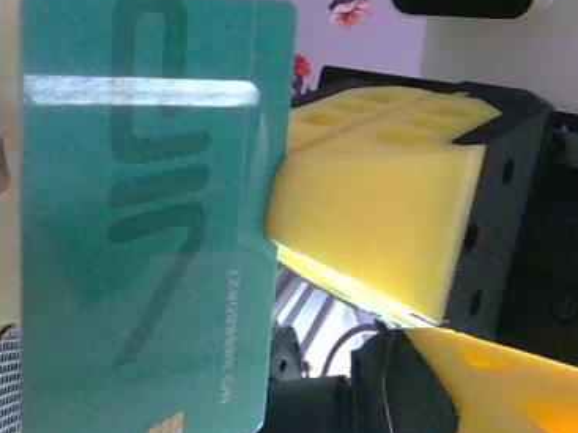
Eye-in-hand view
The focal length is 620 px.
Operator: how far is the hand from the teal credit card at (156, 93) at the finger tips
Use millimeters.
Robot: Something like 36 mm.
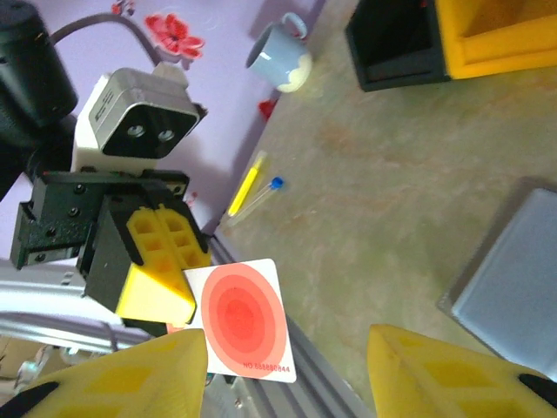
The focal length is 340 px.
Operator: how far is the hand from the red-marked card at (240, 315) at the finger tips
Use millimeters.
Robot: Something like 70 mm.
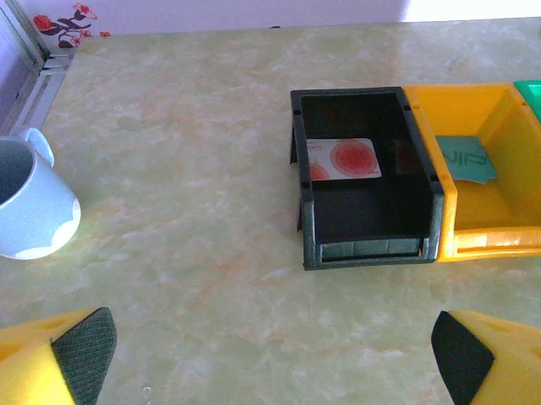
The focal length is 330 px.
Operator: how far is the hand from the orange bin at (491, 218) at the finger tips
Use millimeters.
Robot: Something like 344 mm.
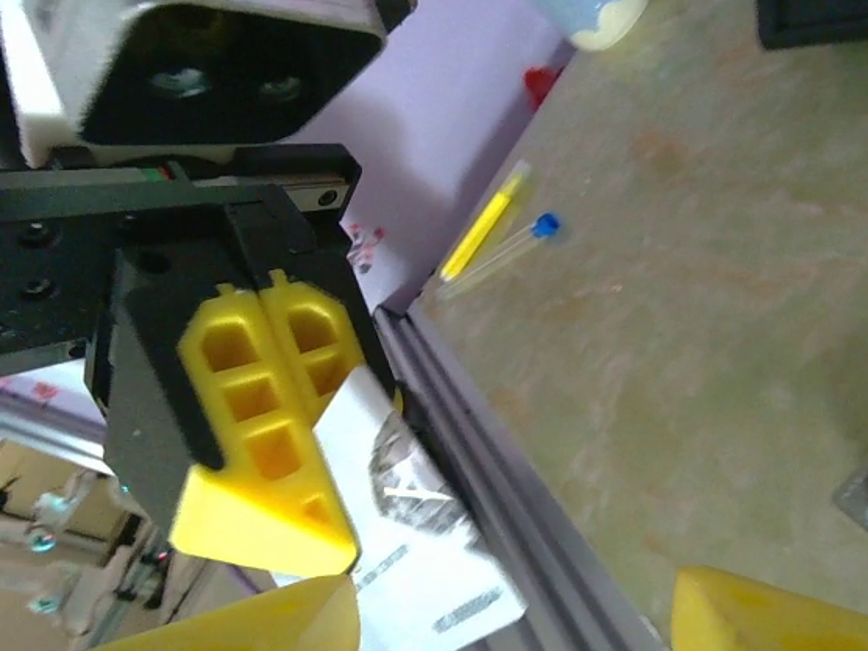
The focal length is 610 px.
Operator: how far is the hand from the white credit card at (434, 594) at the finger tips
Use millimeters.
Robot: Something like 29 mm.
